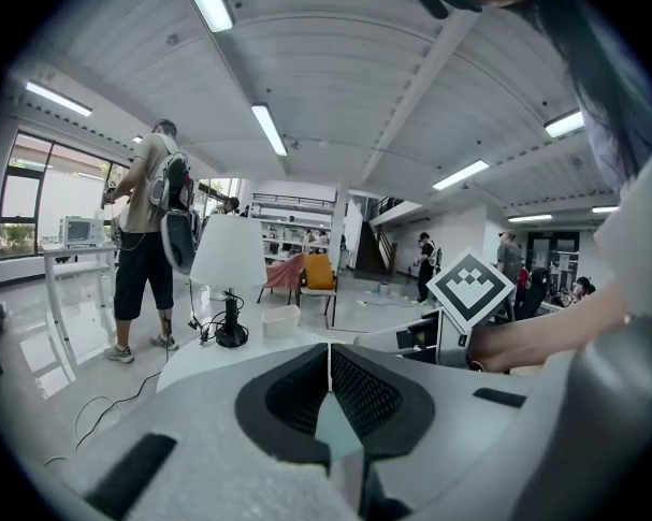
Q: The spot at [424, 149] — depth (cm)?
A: 218
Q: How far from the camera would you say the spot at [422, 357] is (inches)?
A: 6
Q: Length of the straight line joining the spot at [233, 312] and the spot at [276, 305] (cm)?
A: 205
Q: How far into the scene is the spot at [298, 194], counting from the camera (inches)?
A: 192
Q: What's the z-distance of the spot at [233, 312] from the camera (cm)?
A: 42
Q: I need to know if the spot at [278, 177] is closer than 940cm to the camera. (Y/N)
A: Y
